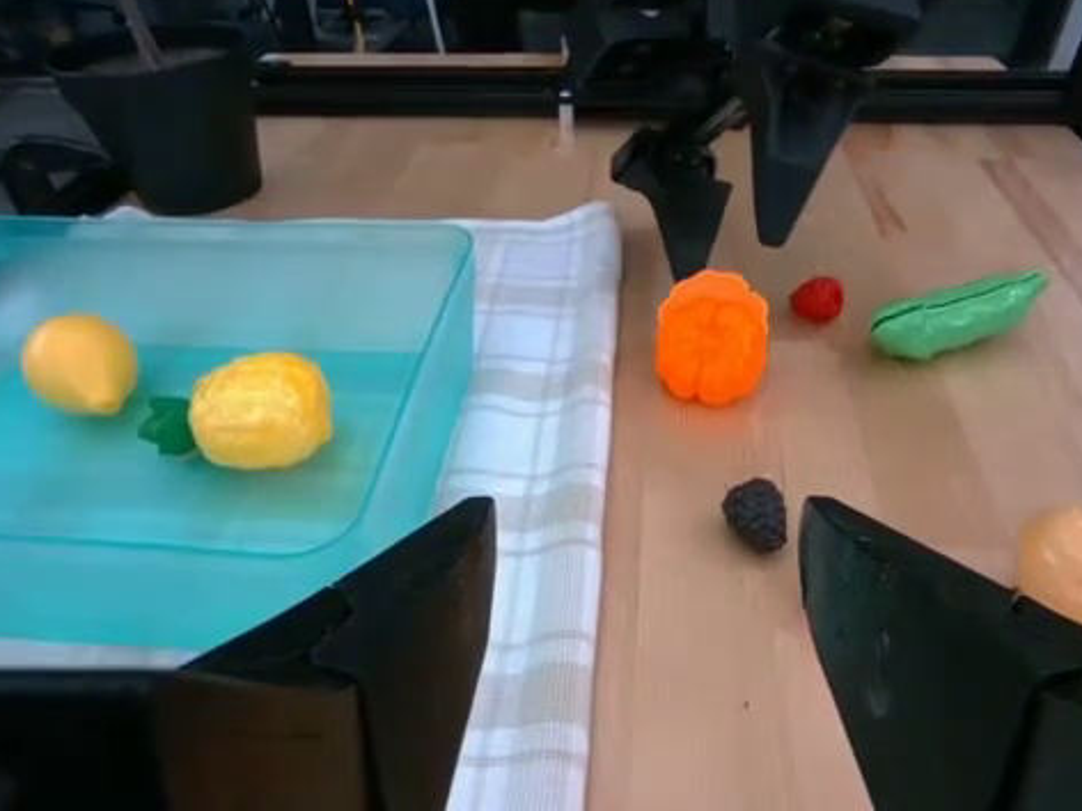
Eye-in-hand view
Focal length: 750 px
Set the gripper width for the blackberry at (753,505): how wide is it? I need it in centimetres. 2.1 centimetres
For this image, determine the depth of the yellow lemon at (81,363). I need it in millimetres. 315 millimetres
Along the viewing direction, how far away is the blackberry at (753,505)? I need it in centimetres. 27.2 centimetres
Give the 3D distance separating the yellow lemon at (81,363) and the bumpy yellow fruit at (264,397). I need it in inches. 3.9 inches
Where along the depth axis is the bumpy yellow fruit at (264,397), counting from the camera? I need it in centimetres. 28.2 centimetres
